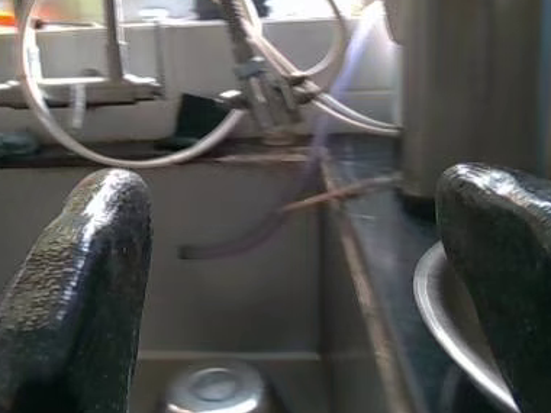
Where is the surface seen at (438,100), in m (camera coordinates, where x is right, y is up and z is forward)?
(0.101, 0.067, 0.366)

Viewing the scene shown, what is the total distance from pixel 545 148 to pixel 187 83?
37.6 cm

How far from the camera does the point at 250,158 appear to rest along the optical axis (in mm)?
576

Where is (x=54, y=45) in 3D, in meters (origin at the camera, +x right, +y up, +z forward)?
(-0.246, 0.178, 0.610)

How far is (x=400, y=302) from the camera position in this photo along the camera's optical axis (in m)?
0.282

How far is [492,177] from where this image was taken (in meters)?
0.090

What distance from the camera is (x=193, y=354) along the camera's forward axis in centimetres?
63.6

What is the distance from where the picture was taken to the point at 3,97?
57.6cm

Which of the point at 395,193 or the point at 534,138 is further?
the point at 395,193

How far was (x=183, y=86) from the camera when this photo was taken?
61.1 centimetres

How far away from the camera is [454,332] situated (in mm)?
207

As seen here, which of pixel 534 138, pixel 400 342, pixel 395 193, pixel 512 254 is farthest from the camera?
pixel 395 193

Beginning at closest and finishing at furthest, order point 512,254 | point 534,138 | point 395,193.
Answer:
1. point 512,254
2. point 534,138
3. point 395,193

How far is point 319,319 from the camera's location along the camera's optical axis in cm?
61.0

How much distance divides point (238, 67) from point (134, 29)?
20.9cm

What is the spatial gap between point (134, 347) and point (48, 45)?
605 mm

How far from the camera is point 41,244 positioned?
71 mm

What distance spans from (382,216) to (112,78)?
326 millimetres

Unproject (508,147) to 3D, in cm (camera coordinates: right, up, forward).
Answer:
(13.8, 3.6, 35.4)

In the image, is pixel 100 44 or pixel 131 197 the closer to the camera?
pixel 131 197

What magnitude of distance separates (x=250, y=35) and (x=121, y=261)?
0.376m

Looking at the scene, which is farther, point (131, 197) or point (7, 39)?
point (7, 39)

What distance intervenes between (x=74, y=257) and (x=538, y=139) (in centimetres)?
33.5
